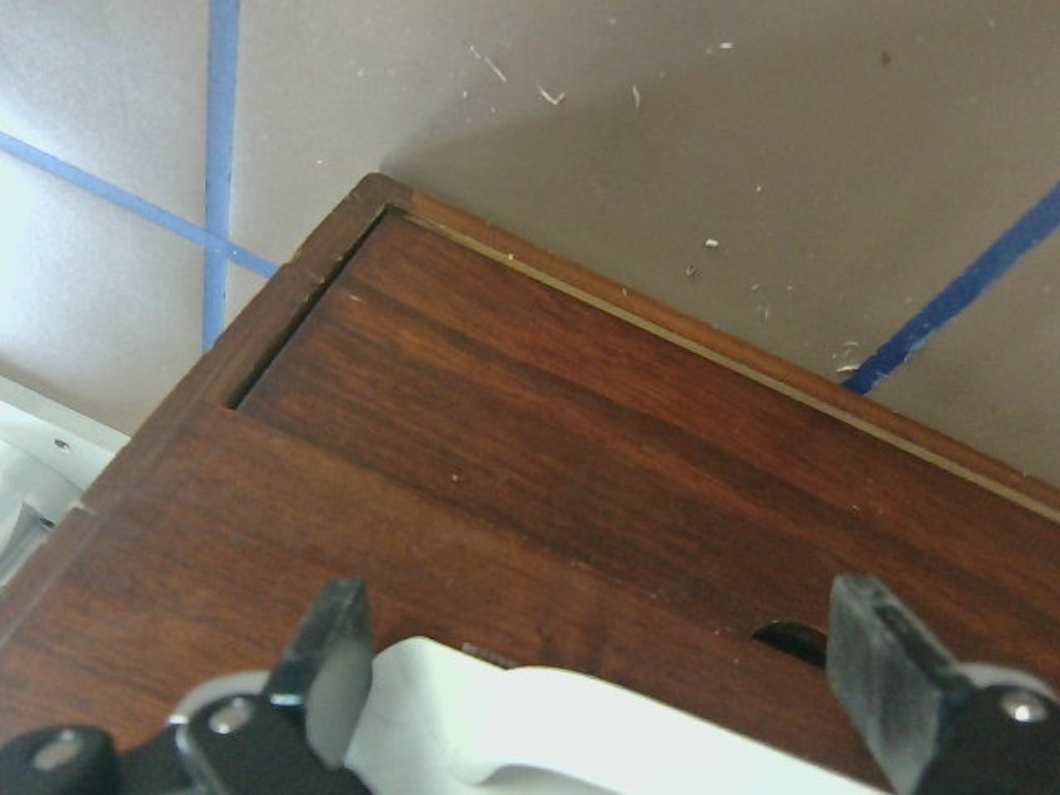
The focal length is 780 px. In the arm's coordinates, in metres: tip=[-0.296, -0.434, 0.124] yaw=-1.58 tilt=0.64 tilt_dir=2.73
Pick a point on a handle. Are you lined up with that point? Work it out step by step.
Handle: at (499, 731)
Where the gripper would land, going straight down: (598, 583)
Offset right in the picture ≈ -0.011 m
Offset up in the picture ≈ -0.002 m
Picture right, in the arm's axes = (cos(yaw), sin(yaw)) = (cos(-1.58), sin(-1.58)) = (-0.009, -1.000)
Picture up, in the arm's axes = (-sin(yaw), cos(yaw)) = (1.000, -0.009)
Move = offset right × picture right + offset up × picture up = -0.011 × (-0.009, -1.000) + (-0.002) × (1.000, -0.009) = (-0.002, 0.011) m
New position = tip + move = (-0.296, -0.434) + (-0.002, 0.011) = (-0.298, -0.423) m
Distance to move = √((-0.002)² + 0.011²) = 0.011 m
Lined up (within 0.02 m)? 0.011 < 0.02, so yes
